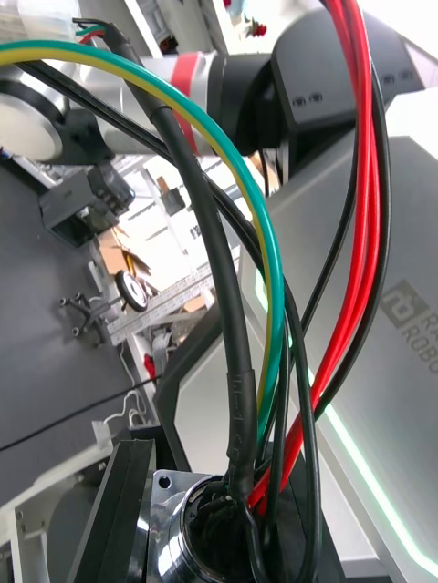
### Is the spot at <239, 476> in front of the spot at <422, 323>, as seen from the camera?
yes

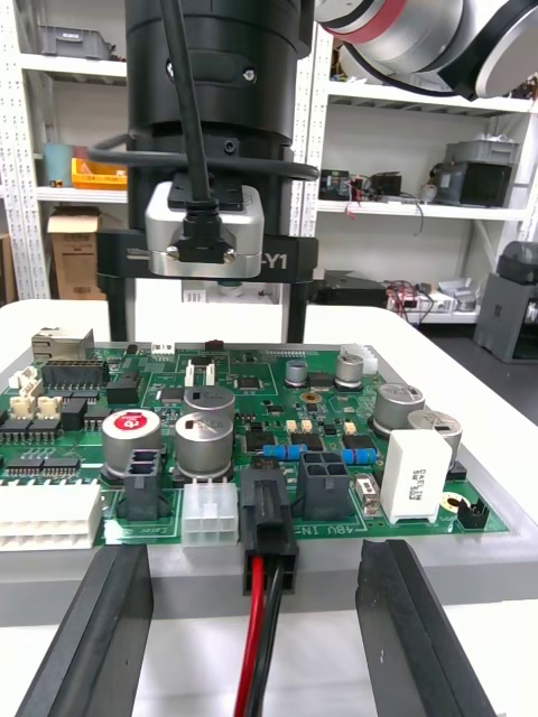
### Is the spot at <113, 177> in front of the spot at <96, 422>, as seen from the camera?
no

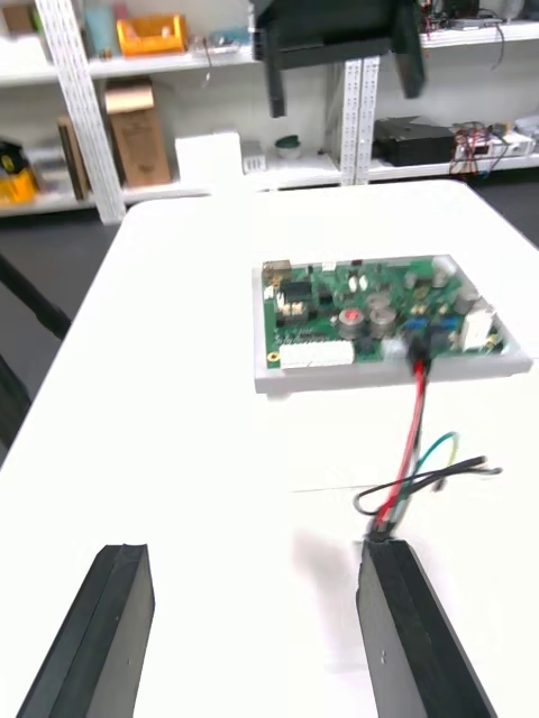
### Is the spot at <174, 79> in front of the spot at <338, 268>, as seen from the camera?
no

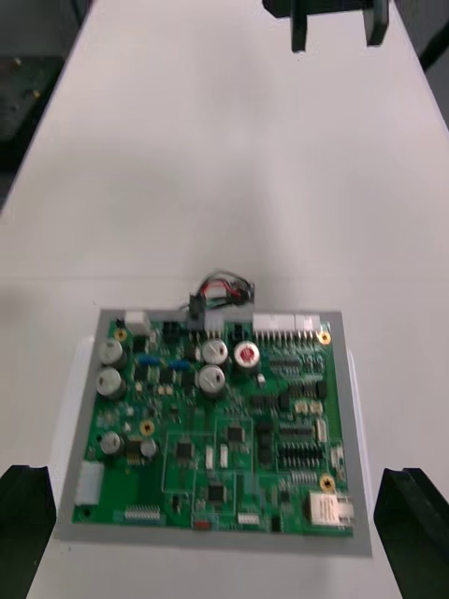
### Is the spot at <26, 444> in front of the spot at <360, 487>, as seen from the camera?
no

